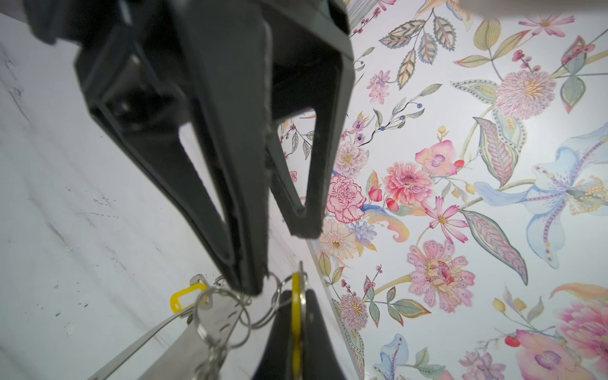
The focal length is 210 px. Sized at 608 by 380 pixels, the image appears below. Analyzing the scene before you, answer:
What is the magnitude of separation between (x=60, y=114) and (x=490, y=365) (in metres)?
0.946

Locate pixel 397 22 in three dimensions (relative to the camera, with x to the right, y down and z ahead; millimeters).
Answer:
(299, -436, 627)

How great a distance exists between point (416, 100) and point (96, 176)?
72.9cm

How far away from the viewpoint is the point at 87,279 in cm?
28.7

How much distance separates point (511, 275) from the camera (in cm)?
44.3

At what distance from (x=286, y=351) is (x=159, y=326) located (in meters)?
0.357

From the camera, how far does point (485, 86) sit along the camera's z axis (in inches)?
19.49

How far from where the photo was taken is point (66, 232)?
29.5 cm

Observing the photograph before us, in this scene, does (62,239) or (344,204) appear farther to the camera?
(344,204)

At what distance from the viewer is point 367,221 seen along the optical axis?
0.634 meters

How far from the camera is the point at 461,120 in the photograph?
517 millimetres

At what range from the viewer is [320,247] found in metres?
0.714

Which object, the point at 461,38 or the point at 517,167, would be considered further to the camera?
the point at 461,38

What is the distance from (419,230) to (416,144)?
21.5 cm

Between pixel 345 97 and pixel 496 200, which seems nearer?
pixel 345 97

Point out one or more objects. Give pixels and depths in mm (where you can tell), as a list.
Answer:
- pinched key (295, 316): 76 mm
- thin silver wire rings (201, 330)
- small silver hanging key (136, 346): 288 mm

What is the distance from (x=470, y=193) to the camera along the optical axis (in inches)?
19.51

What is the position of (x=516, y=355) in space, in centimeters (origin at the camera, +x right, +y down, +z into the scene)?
(44.2, 33.1, 42.8)
